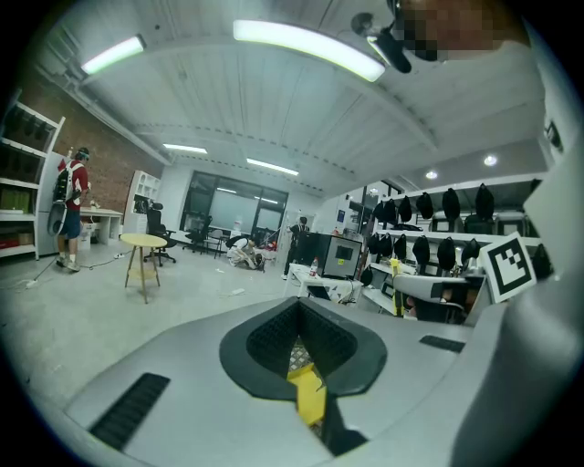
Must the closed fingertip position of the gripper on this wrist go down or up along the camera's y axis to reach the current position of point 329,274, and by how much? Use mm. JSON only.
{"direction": "down", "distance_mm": 416}

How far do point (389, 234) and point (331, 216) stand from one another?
12.174 ft

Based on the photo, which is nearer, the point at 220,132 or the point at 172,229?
the point at 220,132

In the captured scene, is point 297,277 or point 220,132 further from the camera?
point 220,132

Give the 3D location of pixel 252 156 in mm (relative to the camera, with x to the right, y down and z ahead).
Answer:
(-1118, -1980, 3290)

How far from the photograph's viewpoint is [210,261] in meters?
3.13

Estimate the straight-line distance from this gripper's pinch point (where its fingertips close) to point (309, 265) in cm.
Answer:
173.3

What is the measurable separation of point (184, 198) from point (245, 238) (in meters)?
2.89

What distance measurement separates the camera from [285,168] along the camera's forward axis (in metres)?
2.91

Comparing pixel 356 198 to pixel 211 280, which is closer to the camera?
pixel 211 280

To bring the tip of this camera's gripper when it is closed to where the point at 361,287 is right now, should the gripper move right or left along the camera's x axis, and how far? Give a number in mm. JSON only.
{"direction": "right", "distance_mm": 827}

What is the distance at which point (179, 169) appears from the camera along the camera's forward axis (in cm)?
371.1

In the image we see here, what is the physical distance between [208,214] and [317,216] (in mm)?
3727

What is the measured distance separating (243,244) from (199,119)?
294.1 centimetres

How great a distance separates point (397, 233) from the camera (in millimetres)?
1265

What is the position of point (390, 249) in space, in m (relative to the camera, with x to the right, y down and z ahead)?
(1.042, 0.199, 1.327)

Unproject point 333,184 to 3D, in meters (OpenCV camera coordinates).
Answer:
(1.193, -1.439, 4.038)

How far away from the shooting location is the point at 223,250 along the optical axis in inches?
157.83

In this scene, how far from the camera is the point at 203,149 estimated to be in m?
2.45

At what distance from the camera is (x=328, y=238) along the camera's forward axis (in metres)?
1.49

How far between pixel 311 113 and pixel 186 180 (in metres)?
4.49

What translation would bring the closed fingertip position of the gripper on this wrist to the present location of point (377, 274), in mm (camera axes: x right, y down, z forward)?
(1070, 508, 1493)

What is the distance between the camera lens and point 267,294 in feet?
7.50

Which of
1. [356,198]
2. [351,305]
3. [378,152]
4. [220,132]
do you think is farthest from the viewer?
[356,198]

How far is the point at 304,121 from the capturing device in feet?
6.04

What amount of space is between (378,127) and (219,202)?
4.72 m

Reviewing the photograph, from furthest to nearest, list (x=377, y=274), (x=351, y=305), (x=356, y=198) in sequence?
(x=356, y=198) → (x=377, y=274) → (x=351, y=305)
